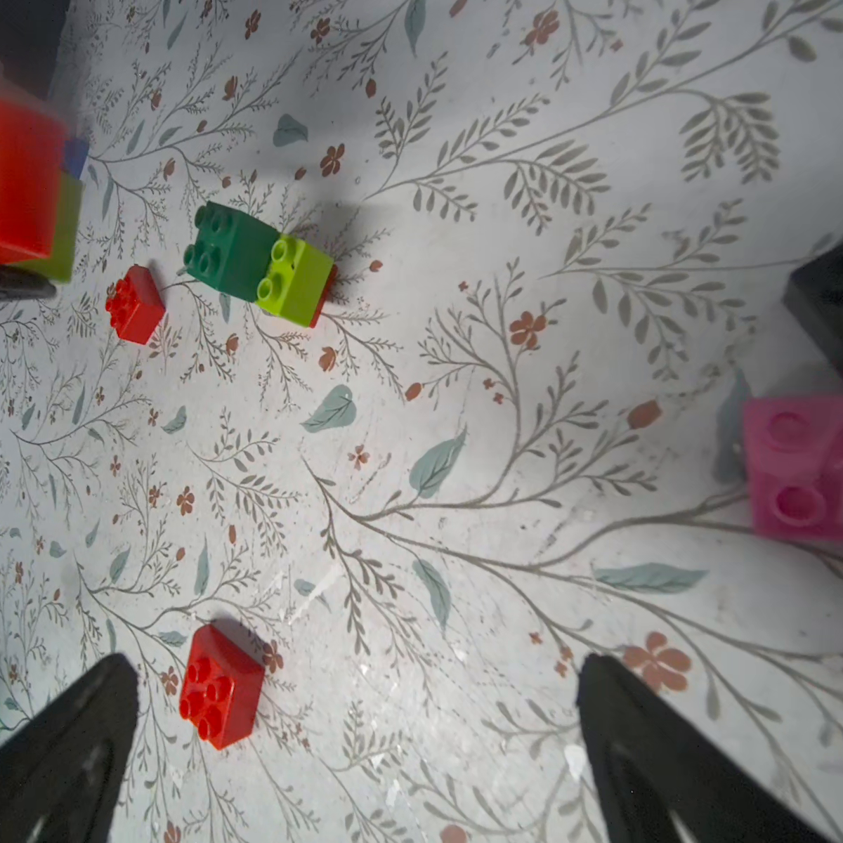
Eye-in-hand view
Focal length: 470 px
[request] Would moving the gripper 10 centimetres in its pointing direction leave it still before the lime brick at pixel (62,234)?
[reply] no
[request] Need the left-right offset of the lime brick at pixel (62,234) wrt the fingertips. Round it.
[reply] Should be 9 centimetres left.
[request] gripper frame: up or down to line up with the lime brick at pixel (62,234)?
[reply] It's up.
